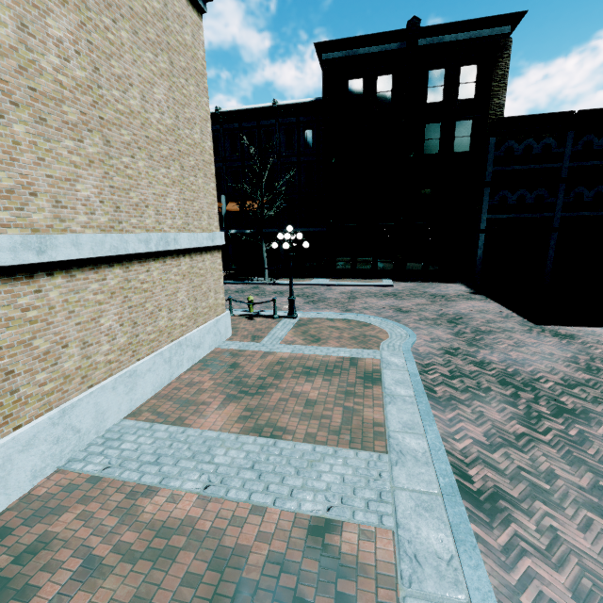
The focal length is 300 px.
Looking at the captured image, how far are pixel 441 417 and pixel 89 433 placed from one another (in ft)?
21.1

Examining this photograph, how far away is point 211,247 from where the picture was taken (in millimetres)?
9234

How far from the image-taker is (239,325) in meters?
11.7

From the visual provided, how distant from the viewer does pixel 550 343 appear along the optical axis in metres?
9.53

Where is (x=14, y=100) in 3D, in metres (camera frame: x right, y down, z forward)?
(-3.86, -2.71, 4.06)

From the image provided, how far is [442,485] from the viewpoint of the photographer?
4.16 meters

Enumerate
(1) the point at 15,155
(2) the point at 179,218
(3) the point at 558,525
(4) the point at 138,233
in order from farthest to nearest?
(2) the point at 179,218 > (4) the point at 138,233 > (1) the point at 15,155 > (3) the point at 558,525

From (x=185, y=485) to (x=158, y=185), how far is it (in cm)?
608

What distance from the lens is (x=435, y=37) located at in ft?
58.8

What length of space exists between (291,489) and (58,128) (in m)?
6.39

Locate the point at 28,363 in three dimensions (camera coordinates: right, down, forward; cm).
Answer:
(-391, 89, 432)

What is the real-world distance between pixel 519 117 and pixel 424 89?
5.76 m

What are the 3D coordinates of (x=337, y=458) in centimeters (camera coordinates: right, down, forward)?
(57, 245, 471)

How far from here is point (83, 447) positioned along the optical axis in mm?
5086

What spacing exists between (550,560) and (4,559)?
6.08 meters

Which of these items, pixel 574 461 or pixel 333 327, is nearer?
pixel 574 461

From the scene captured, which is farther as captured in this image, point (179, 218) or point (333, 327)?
point (333, 327)

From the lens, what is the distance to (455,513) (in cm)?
374

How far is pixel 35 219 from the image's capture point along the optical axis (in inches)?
171

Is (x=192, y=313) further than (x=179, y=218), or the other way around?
(x=192, y=313)

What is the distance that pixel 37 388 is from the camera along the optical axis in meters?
4.45

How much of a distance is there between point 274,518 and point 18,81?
671 centimetres

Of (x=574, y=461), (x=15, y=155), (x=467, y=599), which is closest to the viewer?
(x=467, y=599)
